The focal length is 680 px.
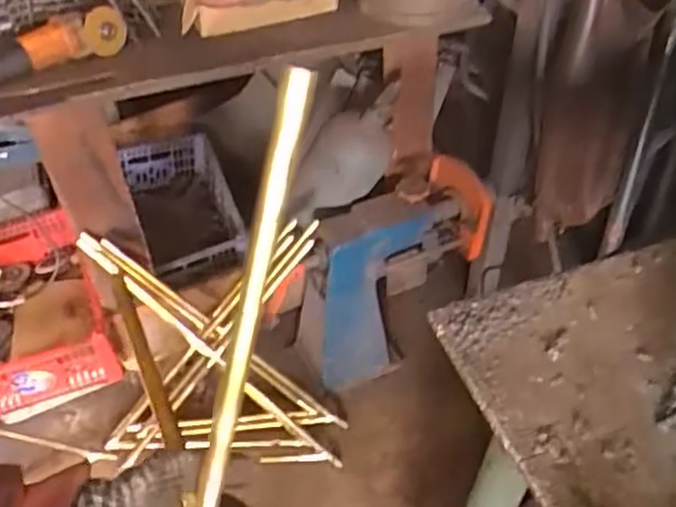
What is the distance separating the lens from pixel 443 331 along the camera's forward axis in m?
0.550

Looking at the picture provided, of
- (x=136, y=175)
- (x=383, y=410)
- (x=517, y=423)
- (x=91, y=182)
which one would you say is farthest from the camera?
(x=136, y=175)

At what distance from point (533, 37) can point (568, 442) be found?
834mm

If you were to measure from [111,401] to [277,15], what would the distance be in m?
0.893

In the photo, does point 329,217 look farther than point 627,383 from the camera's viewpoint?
Yes

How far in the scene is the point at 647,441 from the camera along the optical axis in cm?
49.3

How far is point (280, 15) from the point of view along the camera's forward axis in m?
1.105

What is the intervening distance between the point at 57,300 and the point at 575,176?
3.404ft

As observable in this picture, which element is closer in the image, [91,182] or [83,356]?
[91,182]

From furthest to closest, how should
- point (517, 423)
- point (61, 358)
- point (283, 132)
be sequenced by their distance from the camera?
point (61, 358), point (517, 423), point (283, 132)

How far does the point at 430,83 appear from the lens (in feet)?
4.370

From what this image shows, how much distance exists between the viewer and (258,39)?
1.083 metres

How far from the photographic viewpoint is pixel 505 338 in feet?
1.815

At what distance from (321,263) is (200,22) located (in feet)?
1.596

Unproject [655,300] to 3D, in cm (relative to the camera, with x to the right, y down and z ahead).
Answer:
(26.3, 3.9, 57.5)

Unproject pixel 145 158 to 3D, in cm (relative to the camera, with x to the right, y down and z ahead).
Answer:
(-45.8, -22.7, 159.1)

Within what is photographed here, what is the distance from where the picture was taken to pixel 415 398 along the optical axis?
1375 mm

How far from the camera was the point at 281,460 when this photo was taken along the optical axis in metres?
1.355

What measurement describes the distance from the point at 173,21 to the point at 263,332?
678mm

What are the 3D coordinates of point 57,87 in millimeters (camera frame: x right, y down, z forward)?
(-445, -263, 1051)

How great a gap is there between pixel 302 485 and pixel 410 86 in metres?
0.815

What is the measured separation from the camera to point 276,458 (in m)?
1.357

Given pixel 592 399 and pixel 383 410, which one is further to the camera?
pixel 383 410
